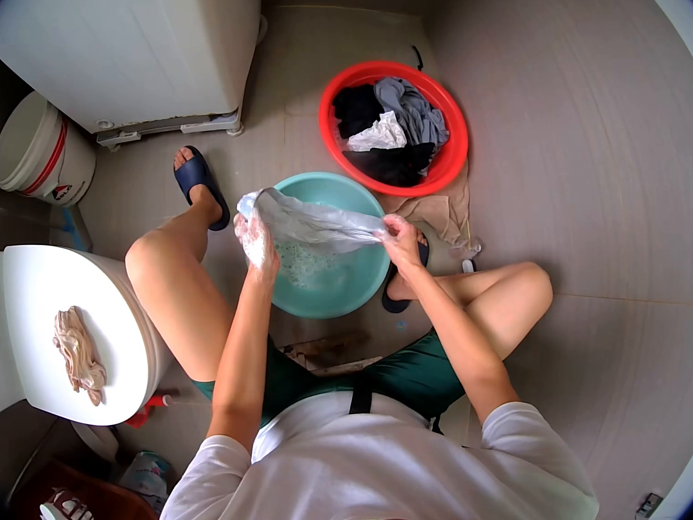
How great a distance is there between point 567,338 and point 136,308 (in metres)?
0.910

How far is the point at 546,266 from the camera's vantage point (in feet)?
1.858

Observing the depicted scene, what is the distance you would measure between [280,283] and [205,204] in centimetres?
28.5

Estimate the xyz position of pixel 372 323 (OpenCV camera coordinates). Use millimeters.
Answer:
(78, 189, 817)

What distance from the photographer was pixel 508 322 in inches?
15.75

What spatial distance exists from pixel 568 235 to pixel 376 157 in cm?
54.7

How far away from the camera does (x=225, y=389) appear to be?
1.094 feet

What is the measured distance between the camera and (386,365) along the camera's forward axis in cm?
52.4

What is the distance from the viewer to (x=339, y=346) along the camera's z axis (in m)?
0.796

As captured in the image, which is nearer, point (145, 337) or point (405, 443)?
point (405, 443)

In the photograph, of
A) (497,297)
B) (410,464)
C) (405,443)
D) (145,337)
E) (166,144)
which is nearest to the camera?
(410,464)

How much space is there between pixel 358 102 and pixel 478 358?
715 millimetres

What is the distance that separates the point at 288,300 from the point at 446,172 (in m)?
0.588

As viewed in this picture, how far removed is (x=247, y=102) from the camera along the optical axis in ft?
2.556

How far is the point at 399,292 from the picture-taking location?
32.13 inches

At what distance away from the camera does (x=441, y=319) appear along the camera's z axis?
0.437 meters

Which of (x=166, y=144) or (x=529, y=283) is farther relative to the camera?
(x=166, y=144)

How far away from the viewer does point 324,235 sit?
565 millimetres

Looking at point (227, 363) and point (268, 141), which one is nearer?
point (227, 363)

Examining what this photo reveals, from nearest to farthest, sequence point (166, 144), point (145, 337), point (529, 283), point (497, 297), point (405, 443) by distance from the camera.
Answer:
1. point (405, 443)
2. point (145, 337)
3. point (529, 283)
4. point (497, 297)
5. point (166, 144)

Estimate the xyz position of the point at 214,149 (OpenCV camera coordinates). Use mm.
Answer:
(-419, -347, 760)

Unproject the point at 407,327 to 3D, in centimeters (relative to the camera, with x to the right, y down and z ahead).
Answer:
(19.6, 21.9, 86.8)

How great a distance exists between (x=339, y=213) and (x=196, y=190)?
0.414 metres
